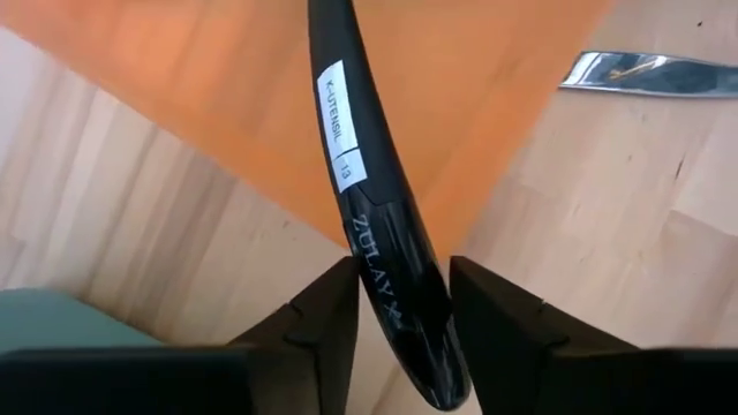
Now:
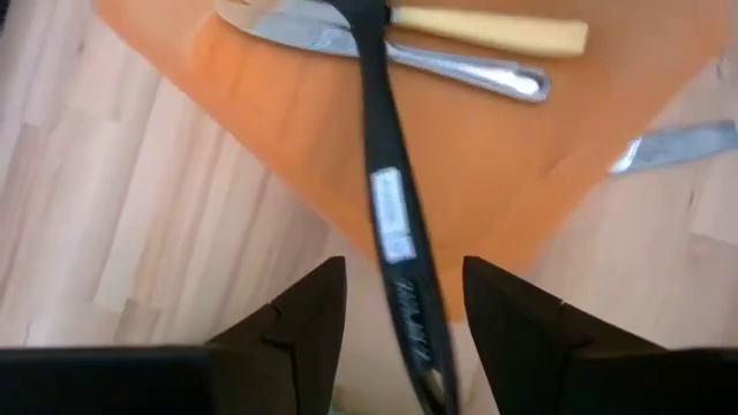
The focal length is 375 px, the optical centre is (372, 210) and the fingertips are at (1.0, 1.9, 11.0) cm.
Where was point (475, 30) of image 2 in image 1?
out of view
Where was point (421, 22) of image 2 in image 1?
out of view
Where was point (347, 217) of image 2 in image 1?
[260, 167]
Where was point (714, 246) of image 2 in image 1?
[696, 228]
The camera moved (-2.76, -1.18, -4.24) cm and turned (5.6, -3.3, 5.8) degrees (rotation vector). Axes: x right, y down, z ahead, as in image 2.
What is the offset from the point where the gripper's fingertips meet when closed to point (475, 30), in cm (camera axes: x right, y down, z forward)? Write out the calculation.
Match in image 1: out of view, so can't triangulate
Depth ≈ 22.0 cm
Right of the camera ≈ 6.1 cm
Down from the camera ≈ -10.7 cm
From the fingertips = (right, down, depth) − fingertips = (6.1, -10.7, 22.0) − (1.0, 1.9, 11.0) = (5.1, -12.6, 11.0) cm
If I closed now, would that point be between the fingertips? no
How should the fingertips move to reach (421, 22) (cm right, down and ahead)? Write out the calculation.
Match in image 1: out of view, so can't triangulate
Depth ≈ 22.4 cm
Right of the camera ≈ 3.0 cm
Down from the camera ≈ -11.4 cm
From the fingertips = (right, down, depth) − fingertips = (3.0, -11.4, 22.4) − (1.0, 1.9, 11.0) = (2.0, -13.3, 11.4) cm
If I closed now, would that point be between the fingertips? no
